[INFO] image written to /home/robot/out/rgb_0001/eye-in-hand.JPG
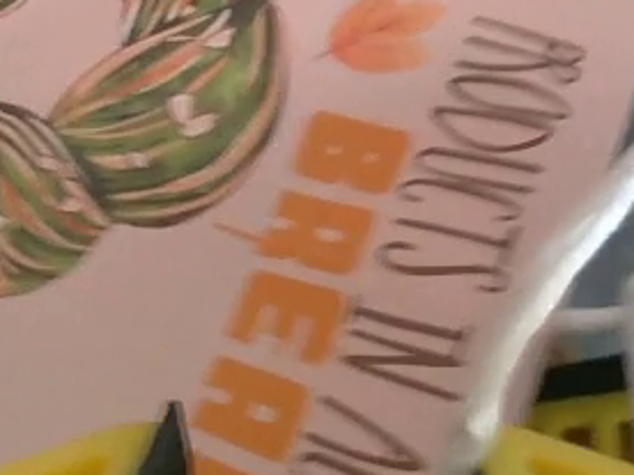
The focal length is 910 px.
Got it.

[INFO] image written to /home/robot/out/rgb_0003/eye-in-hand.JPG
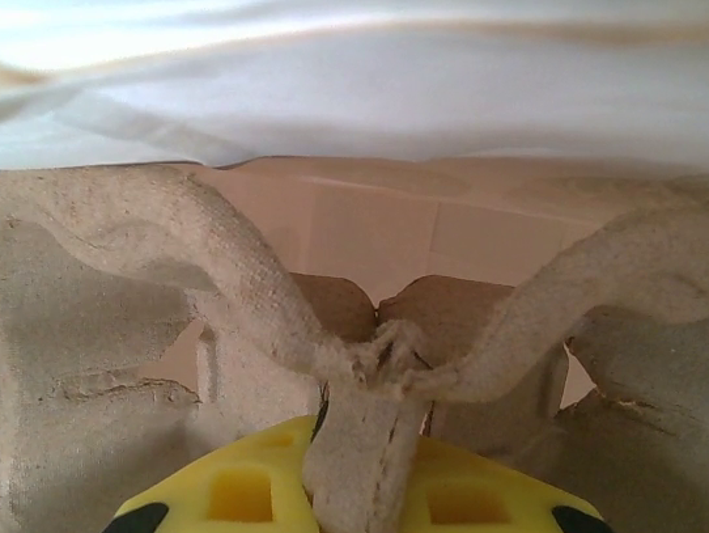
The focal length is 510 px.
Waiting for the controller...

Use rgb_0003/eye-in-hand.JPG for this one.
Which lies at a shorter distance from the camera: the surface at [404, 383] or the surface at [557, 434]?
The surface at [404, 383].
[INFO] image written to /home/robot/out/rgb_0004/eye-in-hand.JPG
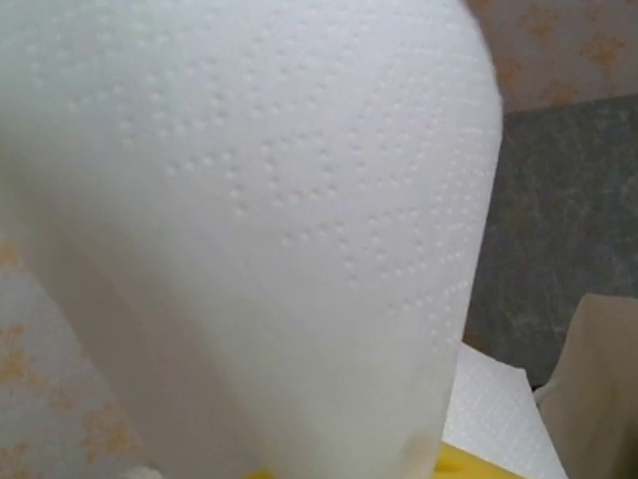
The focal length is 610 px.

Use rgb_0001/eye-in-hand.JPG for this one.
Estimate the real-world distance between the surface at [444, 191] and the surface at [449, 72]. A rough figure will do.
24 mm.
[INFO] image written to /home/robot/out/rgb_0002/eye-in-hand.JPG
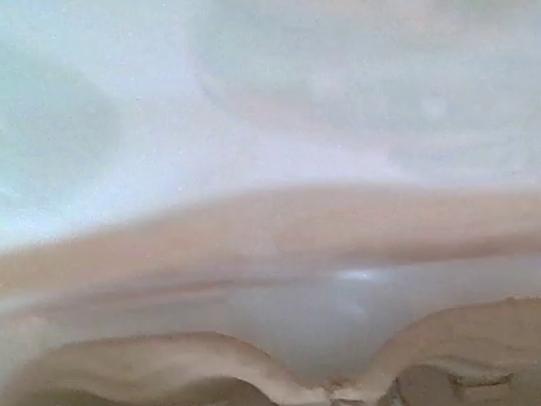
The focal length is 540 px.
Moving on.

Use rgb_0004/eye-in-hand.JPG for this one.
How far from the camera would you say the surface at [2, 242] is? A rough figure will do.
514 mm.
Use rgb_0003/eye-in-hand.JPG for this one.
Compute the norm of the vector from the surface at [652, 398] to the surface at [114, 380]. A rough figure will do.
119 mm.
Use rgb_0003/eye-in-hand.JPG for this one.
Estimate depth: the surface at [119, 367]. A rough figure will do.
121 mm.
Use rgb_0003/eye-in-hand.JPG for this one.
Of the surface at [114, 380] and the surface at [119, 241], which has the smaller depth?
The surface at [119, 241].
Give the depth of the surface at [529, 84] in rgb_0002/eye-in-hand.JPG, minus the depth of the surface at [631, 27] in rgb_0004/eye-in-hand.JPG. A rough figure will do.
-561 mm.
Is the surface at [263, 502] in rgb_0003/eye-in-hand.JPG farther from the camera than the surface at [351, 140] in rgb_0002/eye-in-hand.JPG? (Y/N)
N.
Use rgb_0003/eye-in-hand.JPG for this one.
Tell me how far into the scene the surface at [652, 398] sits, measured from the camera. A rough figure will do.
104 mm.
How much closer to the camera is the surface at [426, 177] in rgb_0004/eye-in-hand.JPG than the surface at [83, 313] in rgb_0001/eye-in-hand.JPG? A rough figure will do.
109 mm.
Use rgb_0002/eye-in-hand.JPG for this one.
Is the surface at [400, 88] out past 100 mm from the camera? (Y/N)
Y.
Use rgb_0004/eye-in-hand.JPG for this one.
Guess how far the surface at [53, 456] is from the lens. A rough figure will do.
535 mm.
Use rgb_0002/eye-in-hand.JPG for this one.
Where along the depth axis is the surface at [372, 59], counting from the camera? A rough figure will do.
202 mm.
